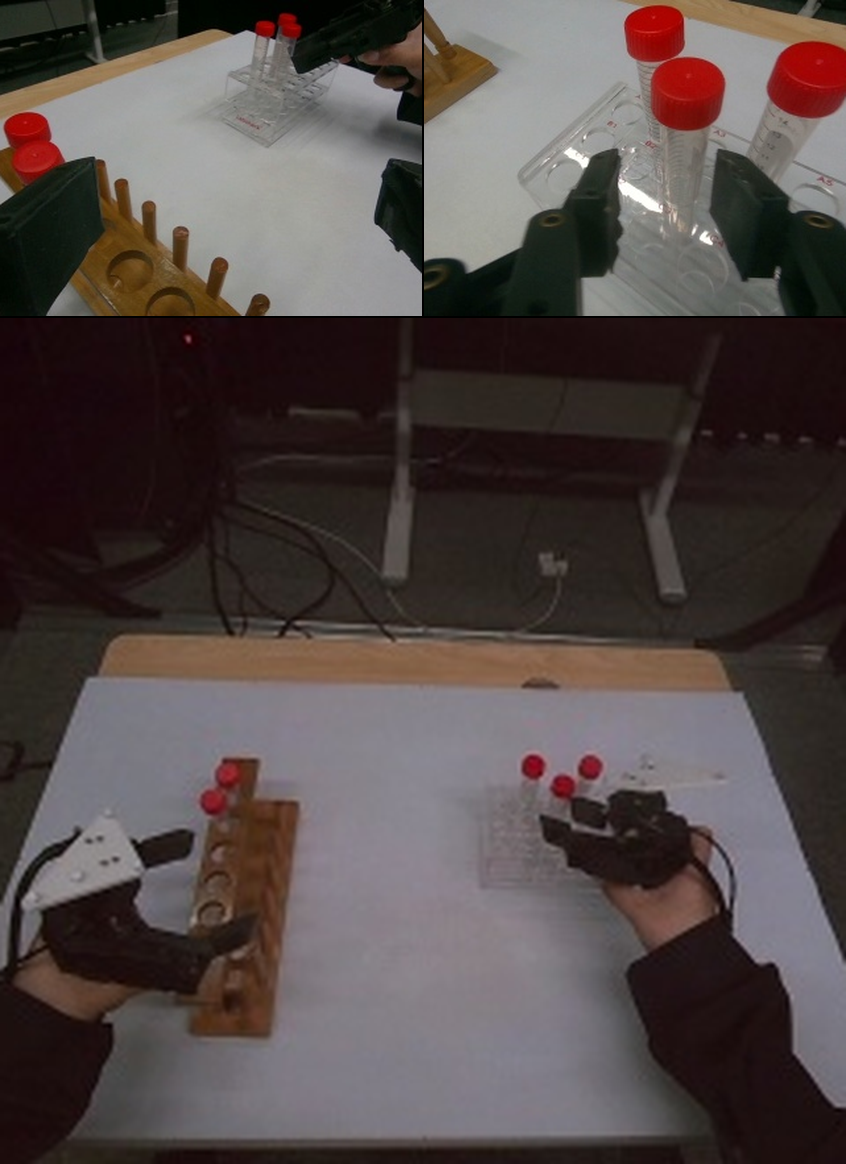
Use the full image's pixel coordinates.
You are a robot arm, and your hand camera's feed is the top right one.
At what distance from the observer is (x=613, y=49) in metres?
0.311

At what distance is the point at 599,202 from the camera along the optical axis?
73 millimetres

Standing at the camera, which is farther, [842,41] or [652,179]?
[842,41]

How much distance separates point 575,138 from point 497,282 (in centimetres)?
8.6

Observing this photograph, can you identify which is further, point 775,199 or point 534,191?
point 534,191

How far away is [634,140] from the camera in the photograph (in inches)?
5.55

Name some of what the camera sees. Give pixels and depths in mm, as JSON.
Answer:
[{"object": "red screw cap", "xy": [688, 96], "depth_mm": 74}]

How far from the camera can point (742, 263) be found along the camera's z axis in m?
0.078

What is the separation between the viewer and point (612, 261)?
0.266 feet

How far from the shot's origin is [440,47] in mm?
293

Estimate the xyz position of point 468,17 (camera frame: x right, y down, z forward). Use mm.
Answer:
(-225, -190, 387)

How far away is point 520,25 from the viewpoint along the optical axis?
1.183ft

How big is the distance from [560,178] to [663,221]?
0.166 ft

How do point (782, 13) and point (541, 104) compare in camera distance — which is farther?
point (782, 13)

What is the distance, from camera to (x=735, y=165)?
0.087 metres

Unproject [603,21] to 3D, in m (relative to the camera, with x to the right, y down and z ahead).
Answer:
(-0.037, -0.165, 0.347)

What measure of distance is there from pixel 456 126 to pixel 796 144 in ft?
0.905

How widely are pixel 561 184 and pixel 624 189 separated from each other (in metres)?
0.030
